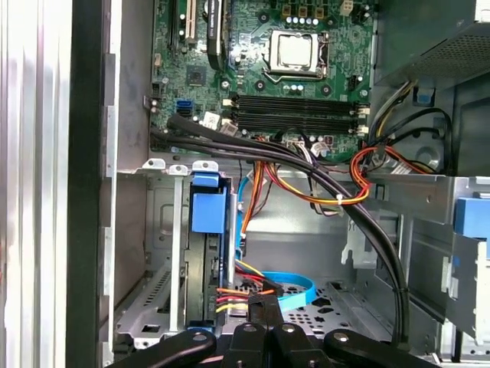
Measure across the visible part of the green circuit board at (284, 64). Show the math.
Real span ≈ 24.4 cm
Opposite edges: (153, 64), (370, 64)
Span in the image = 370 − 153 = 217 px
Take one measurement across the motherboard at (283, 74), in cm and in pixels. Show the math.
Real span ≈ 24.6 cm
Opposite edges: (152, 67), (369, 80)
Span in the image = √((369 − 152)² + (80 − 67)²) = 217 px
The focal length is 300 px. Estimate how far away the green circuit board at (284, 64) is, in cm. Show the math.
Distance from the camera = focal length × real span ÷ span in the image = 300 × 24.4 ÷ 217 = 33.7 cm
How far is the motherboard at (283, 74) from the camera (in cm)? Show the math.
Distance from the camera = focal length × real span ÷ span in the image = 300 × 24.6 ÷ 217 = 34.0 cm
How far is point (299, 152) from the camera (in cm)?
30.9
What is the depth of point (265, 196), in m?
0.365
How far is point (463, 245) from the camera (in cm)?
18.9
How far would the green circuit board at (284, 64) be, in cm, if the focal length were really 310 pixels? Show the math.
Distance from the camera = focal length × real span ÷ span in the image = 310 × 24.4 ÷ 217 = 34.9 cm
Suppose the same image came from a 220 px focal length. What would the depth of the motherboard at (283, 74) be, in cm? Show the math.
Distance from the camera = focal length × real span ÷ span in the image = 220 × 24.6 ÷ 217 = 24.9 cm
